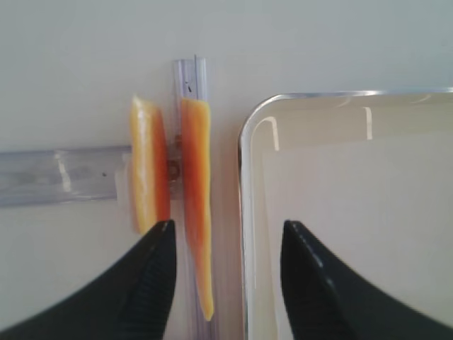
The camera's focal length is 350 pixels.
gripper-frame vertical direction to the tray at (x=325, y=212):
down
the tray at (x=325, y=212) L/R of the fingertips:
right
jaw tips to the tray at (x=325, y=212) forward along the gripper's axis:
0.107 m
